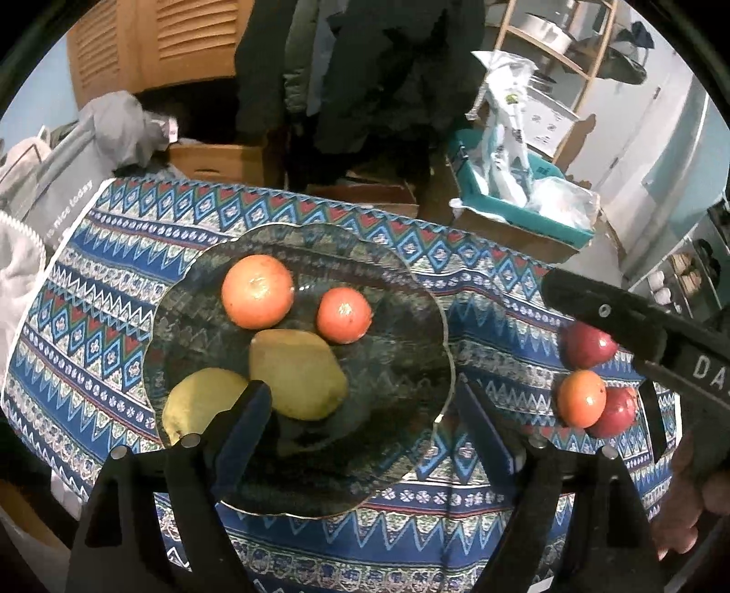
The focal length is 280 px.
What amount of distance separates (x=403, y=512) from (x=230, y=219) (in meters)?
0.342

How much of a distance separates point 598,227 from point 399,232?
1716 mm

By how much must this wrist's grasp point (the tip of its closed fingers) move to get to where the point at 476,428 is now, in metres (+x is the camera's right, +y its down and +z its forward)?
(0.041, 0.009, -0.042)

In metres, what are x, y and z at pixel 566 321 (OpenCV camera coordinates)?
(0.277, 0.019, 0.307)

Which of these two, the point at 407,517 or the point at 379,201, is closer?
the point at 407,517

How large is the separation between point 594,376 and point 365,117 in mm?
527

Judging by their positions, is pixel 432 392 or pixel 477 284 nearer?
pixel 432 392

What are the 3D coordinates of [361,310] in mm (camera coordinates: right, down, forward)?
(-1, 3, 224)

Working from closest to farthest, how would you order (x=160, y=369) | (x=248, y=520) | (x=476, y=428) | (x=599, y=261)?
(x=476, y=428) → (x=248, y=520) → (x=160, y=369) → (x=599, y=261)

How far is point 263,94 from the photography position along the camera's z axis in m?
0.395

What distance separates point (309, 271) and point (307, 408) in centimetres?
14.5

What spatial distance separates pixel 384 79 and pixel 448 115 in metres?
0.150

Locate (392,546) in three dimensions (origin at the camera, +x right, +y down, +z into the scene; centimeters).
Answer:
(2.3, 18.8, 15.9)

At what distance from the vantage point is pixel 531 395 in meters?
0.246

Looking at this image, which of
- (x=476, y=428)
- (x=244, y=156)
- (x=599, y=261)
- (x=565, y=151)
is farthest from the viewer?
(x=565, y=151)

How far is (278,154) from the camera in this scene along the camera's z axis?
26.61 inches

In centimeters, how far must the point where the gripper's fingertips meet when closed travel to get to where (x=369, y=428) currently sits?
10.8

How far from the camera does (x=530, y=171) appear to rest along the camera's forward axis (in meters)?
0.459

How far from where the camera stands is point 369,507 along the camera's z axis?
0.592ft

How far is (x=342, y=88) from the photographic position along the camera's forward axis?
1.173 ft

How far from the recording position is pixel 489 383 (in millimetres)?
226

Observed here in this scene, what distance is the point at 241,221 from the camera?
0.951 ft

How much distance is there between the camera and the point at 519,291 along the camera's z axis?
302mm

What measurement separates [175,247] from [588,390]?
481 mm

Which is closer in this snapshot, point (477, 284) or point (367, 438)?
point (367, 438)

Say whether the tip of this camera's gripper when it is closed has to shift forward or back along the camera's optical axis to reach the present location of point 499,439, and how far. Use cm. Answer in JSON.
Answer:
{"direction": "back", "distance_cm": 5.8}

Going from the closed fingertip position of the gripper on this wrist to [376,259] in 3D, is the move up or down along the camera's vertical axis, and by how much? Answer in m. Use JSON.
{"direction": "up", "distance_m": 0.079}
